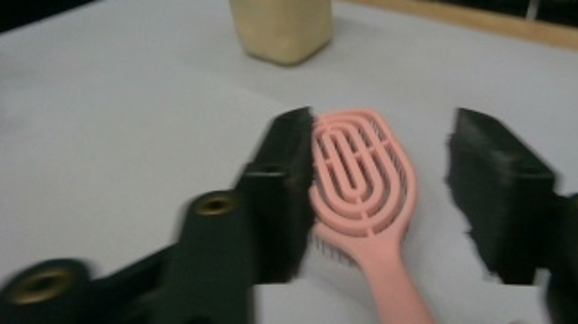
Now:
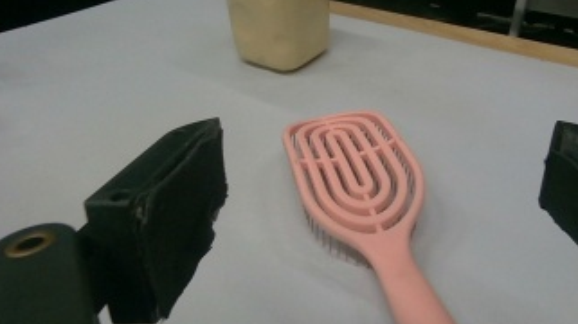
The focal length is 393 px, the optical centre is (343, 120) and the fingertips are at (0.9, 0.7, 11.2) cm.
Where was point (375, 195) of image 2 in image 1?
[367, 198]
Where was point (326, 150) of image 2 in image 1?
[322, 152]
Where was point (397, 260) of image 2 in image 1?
[385, 263]
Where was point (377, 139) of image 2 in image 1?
[372, 140]
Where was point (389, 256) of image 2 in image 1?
[378, 260]
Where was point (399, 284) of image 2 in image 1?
[385, 288]
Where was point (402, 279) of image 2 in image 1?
[389, 283]
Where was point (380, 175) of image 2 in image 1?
[373, 177]
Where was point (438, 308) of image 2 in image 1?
[421, 310]
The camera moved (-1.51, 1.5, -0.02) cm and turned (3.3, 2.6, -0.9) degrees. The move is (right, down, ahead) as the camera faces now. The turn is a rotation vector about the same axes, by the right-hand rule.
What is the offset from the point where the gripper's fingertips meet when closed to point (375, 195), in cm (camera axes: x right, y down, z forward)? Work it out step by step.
Same point in image 1: (367, 198)
Lens distortion: small
Without the rotation = (367, 198) rotated by (-3.3, -2.6, 0.9) degrees = (348, 222)
Disparity in x = 348 - 375 = -27 px
Pixels from centre = 348 - 343 = 5 px
Depth = (focal length · move right - pixels from centre · move ahead) / disparity = (393 · (-1.51) - 5 · (-0.02)) / (-27) = (-593.43 - (-0.1)) / (-27) = -593.33 / (-27) = 22.0 cm
Right of the camera = (x - centre x) · depth / focal length = (375 - 343) · 22.0 / 393 = 1.8 cm
Down from the camera = (y - centre y) · depth / focal length = (195 - 120) · 22.0 / 393 = 4.2 cm
Offset = (right, down, depth) - fingertips = (1.8, 4.2, 22.0) - (0.9, 0.7, 11.2) = (0.9, 3.5, 10.8) cm
Between the fingers? no
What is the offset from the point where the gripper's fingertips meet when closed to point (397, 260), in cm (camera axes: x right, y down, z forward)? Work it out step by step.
Same point in image 1: (385, 263)
Lens distortion: small
Without the rotation = (385, 263) rotated by (-3.3, -2.6, 0.9) degrees = (365, 289)
Disparity in x = 365 - 397 = -32 px
Pixels from centre = 365 - 343 = 22 px
Depth = (focal length · move right - pixels from centre · move ahead) / disparity = (393 · (-1.51) - 22 · (-0.02)) / (-32) = (-593.43 - (-0.44)) / (-32) = -592.99 / (-32) = 18.5 cm
Right of the camera = (x - centre x) · depth / focal length = (397 - 343) · 18.5 / 393 = 2.5 cm
Down from the camera = (y - centre y) · depth / focal length = (260 - 120) · 18.5 / 393 = 6.6 cm
Offset = (right, down, depth) - fingertips = (2.5, 6.6, 18.5) - (0.9, 0.7, 11.2) = (1.6, 5.9, 7.3) cm
Between the fingers? no
